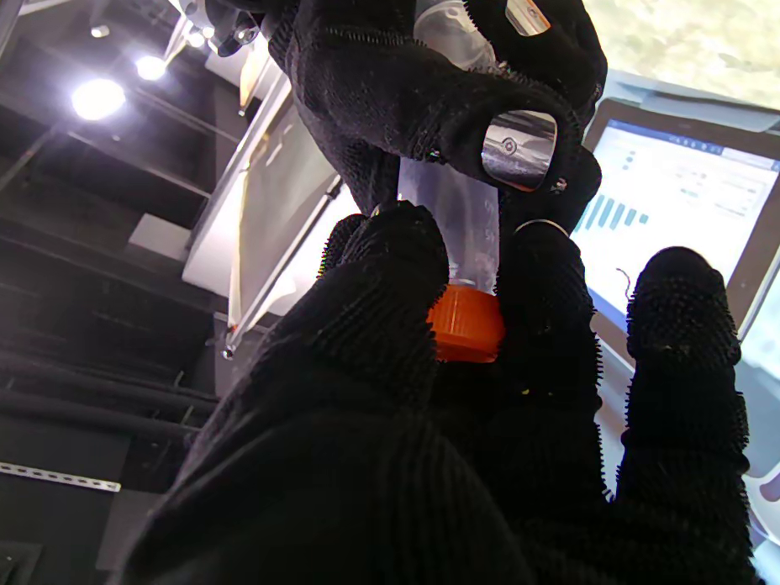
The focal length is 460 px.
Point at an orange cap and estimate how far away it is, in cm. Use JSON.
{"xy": [464, 314], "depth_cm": 12.3}
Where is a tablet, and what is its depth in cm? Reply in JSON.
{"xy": [710, 184], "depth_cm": 67.0}
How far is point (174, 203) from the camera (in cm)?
392.0
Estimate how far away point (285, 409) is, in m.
0.06
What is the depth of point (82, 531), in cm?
197.4
